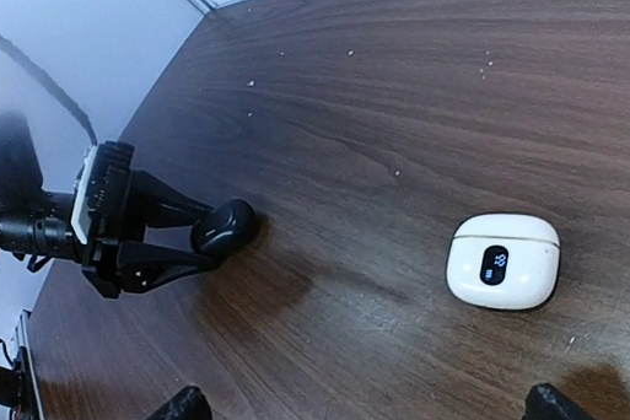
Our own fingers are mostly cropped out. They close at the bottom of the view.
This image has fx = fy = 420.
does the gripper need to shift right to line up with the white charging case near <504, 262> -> yes
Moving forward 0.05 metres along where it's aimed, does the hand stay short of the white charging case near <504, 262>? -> yes
